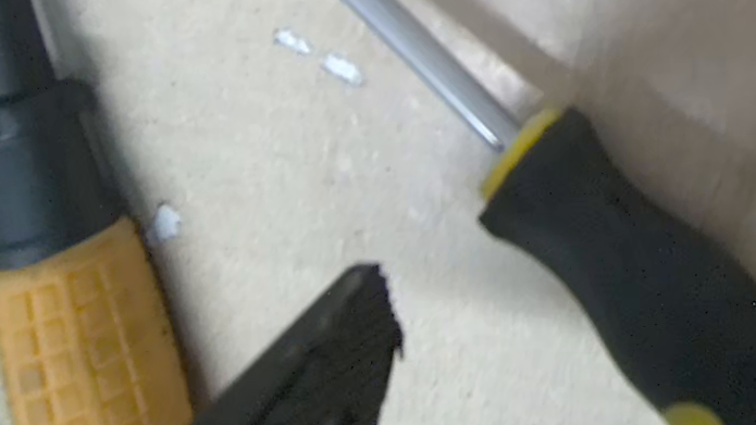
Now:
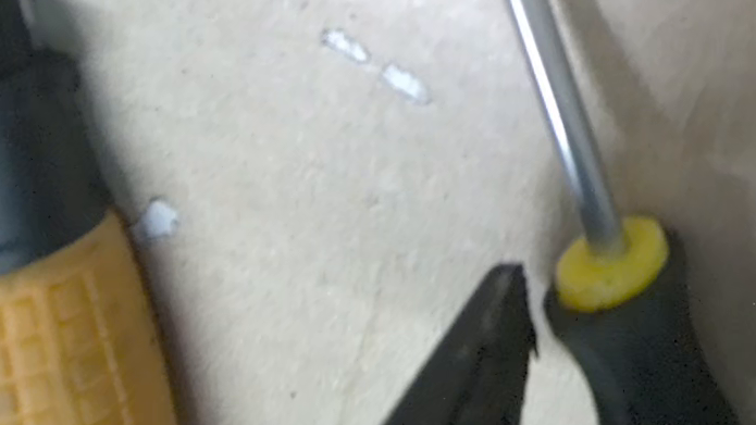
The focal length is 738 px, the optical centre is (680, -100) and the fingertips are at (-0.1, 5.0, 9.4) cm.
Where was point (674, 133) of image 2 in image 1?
[568, 77]
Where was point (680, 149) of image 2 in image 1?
[574, 90]
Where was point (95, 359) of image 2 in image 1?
[109, 341]
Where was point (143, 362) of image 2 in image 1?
[156, 350]
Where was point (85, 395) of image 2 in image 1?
[101, 373]
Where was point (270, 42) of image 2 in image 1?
[235, 48]
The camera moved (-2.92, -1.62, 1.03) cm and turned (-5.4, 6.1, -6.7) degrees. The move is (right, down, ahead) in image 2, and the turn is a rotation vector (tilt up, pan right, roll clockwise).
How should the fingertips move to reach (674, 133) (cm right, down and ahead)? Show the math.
Match in image 1: (568, 77)
Lens distortion: small
Corrected for the turn = (568, 77) rotated by (5.4, -6.1, 6.7) degrees = (473, -11)
Shift in x = 473 - 674 = -201 px
Pixels from centre = 473 - 680 = -207 px
Depth = (focal length * move right - pixels from centre * move ahead) / shift = (738 * (-2.92) - (-207) * 1.03) / (-201) = (-2154.96 - (-213.21)) / (-201) = -1941.75 / (-201) = 9.7 cm
Right of the camera = (x - centre x) * depth / focal length = (674 - 680) * 9.7 / 738 = -0.1 cm
Down from the camera = (y - centre y) * depth / focal length = (133 - (-100)) * 9.7 / 738 = 3.1 cm
From the fingertips = (right, down, depth) - fingertips = (-0.1, 3.1, 9.7) - (-0.1, 5.0, 9.4) = (0.0, -1.9, 0.3) cm
Between the fingers? no
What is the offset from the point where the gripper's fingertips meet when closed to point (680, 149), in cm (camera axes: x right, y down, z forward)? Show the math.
Match in image 1: (574, 90)
Lens distortion: small
Corrected for the turn = (574, 90) rotated by (5.4, -6.1, 6.7) degrees = (477, 3)
Shift in x = 477 - 680 = -203 px
Pixels from centre = 477 - 680 = -203 px
Depth = (focal length * move right - pixels from centre * move ahead) / shift = (738 * (-2.92) - (-203) * 1.03) / (-203) = (-2154.96 - (-209.09)) / (-203) = -1945.87 / (-203) = 9.6 cm
Right of the camera: about 0.0 cm
Down from the camera: about 3.0 cm
From the fingertips = (right, down, depth) - fingertips = (0.0, 3.0, 9.6) - (-0.1, 5.0, 9.4) = (0.1, -2.0, 0.2) cm
Between the fingers? maybe
